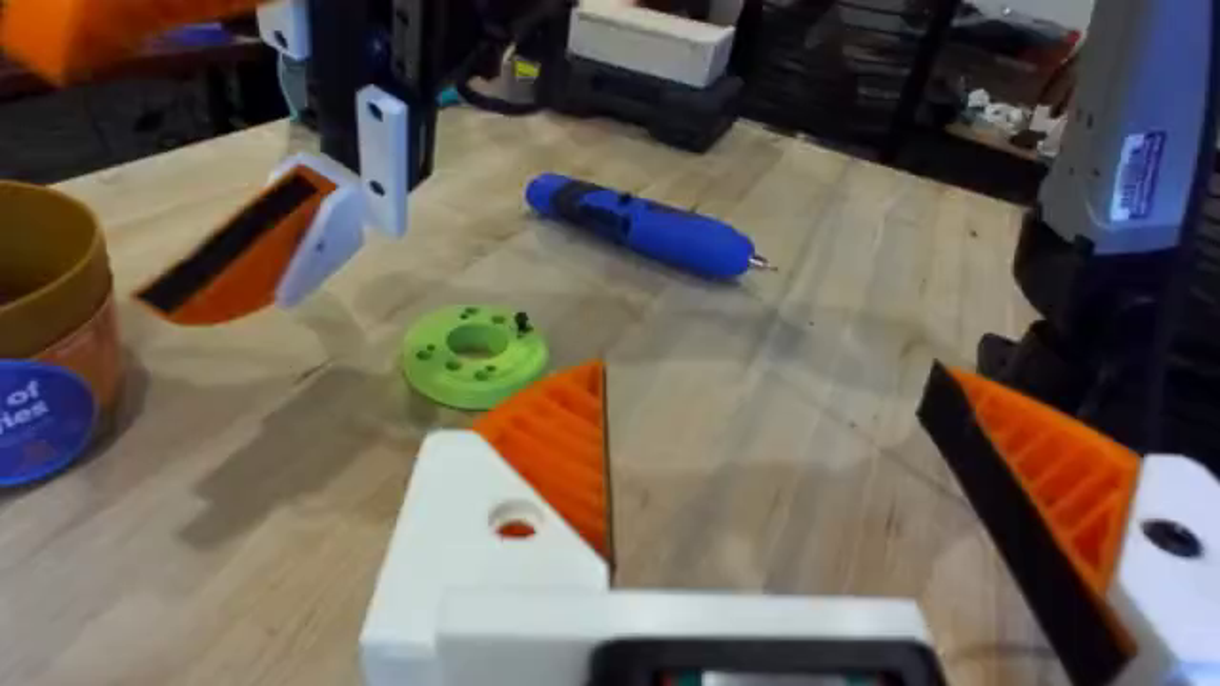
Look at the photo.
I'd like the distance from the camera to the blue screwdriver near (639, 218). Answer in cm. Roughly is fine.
58 cm

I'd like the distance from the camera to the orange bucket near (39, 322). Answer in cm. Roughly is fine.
28 cm

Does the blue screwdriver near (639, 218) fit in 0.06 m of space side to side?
yep

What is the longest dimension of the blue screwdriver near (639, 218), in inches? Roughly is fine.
9 in

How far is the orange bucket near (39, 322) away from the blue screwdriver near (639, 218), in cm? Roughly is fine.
40 cm

